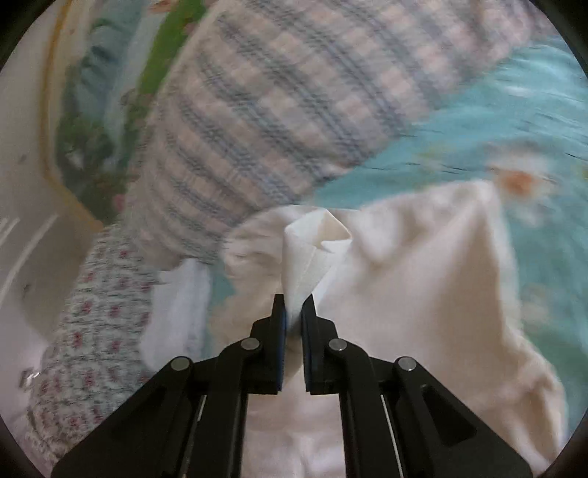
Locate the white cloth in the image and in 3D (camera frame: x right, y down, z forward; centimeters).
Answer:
[176, 313], at (-30.4, 18.4, 52.8)

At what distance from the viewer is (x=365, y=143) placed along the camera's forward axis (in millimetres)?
328

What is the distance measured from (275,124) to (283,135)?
0.023m

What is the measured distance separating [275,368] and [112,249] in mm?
828

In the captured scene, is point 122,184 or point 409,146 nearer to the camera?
point 409,146

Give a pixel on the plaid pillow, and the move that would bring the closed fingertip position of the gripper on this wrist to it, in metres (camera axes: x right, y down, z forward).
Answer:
(276, 103), offset (-0.025, -0.259, 0.180)

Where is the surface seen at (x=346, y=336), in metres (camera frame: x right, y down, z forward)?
(0.060, 0.101, 0.228)

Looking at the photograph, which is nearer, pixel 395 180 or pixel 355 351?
pixel 355 351

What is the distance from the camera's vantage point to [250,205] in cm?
46.8

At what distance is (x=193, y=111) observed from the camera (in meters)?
0.339

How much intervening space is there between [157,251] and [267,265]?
1.682ft

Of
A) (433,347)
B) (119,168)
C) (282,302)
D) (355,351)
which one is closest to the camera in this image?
(355,351)

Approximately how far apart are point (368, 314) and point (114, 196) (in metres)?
1.230

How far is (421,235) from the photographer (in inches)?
8.66

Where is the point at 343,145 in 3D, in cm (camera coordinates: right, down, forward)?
(8.5, -16.0, 34.0)

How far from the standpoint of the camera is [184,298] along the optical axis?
55.1cm

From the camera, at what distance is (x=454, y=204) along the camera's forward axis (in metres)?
0.192

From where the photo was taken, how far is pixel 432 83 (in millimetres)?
231

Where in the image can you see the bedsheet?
[496, 121]

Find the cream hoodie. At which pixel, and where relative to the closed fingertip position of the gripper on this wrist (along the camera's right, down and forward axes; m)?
(423,305), offset (0.128, 0.024, 0.060)

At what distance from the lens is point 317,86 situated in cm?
28.4

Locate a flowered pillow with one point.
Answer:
(85,349)
